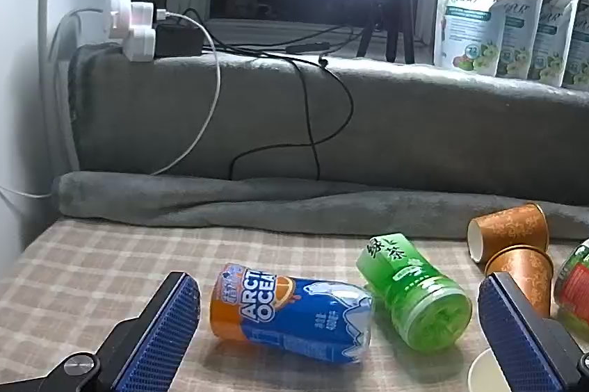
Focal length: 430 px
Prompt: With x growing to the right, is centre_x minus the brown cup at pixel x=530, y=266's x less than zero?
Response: yes

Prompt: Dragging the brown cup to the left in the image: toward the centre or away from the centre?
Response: toward the centre

